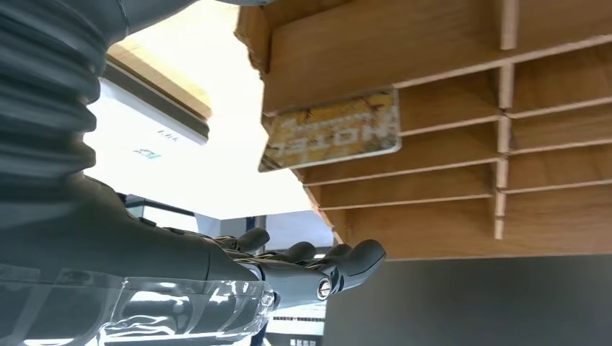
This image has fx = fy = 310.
Which is further into the scene, pixel column 175, row 74 or pixel column 403, row 179?
[a] pixel column 175, row 74
[b] pixel column 403, row 179
[a]
Which is closest to the camera between pixel column 296, row 193 and pixel column 462, row 116?
[a] pixel column 462, row 116
[b] pixel column 296, row 193
[a]
Estimate the camera's range to pixel column 512, row 224.
[a] 179 mm
[b] 119 mm
[c] 79 mm
[d] 268 mm
[a]
What's the distance from my viewpoint to pixel column 611, row 210?
[a] 163 mm
[b] 68 mm
[c] 44 mm
[d] 105 mm
[a]
What depth does the camera see pixel column 363, row 199 at?
[a] 42 mm
[b] 108 mm
[c] 173 mm
[d] 67 mm
[c]
For the log: distance between pixel column 296, row 193 and pixel column 363, row 199?
[a] 340 mm
[b] 202 mm
[a]
